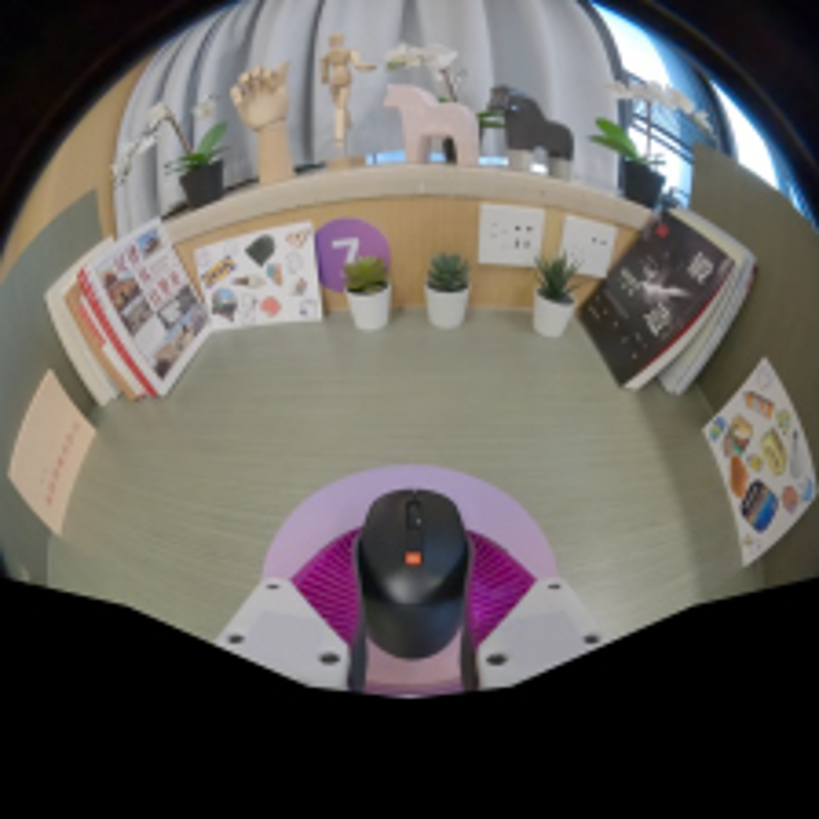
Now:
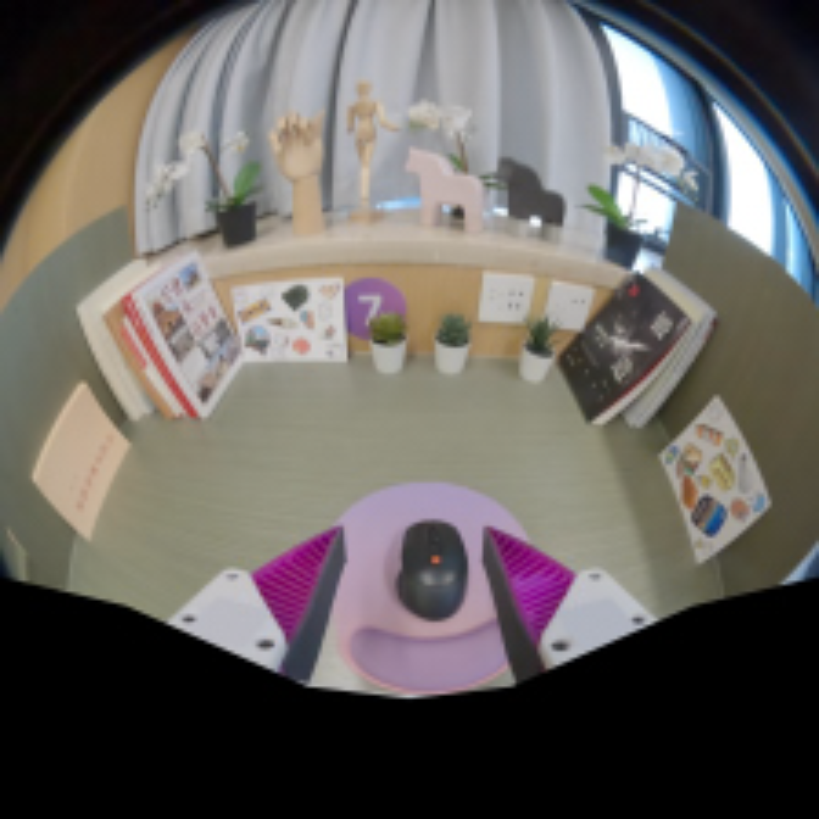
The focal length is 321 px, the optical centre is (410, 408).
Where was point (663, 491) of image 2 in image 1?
[709, 474]
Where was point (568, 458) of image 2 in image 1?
[599, 432]
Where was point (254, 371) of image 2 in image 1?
[222, 339]
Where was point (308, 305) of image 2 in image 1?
[275, 257]
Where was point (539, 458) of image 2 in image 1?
[562, 432]
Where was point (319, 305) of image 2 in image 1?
[287, 256]
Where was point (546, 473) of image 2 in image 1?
[573, 451]
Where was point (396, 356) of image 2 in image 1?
[379, 309]
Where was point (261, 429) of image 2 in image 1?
[217, 404]
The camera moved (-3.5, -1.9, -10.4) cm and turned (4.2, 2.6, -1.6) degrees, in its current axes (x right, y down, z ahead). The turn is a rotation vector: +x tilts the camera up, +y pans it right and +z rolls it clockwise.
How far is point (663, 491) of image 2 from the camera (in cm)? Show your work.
Match in image 1: (709, 474)
Lens distortion: too large to triangulate
Estimated depth ≈ 35.8 cm
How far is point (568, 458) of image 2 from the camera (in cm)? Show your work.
Match in image 1: (599, 432)
Lens distortion: too large to triangulate
Estimated depth ≈ 41.3 cm
